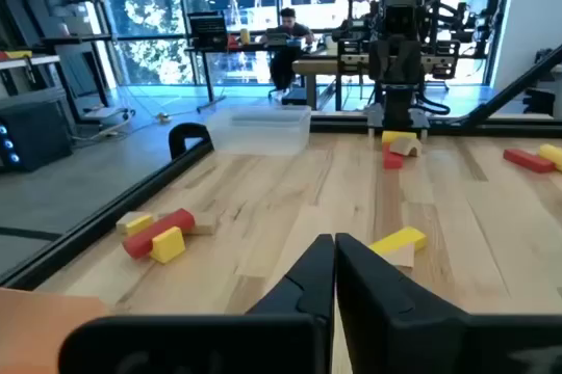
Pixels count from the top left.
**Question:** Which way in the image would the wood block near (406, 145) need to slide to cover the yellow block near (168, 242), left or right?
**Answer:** left

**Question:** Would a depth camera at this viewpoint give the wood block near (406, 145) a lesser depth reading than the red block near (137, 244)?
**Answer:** no

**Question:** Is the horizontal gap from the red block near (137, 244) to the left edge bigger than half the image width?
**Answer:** no

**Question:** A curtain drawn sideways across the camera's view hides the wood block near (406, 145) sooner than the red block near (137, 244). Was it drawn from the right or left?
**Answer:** right

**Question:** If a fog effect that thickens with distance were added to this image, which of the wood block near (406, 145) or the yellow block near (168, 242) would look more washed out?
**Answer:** the wood block

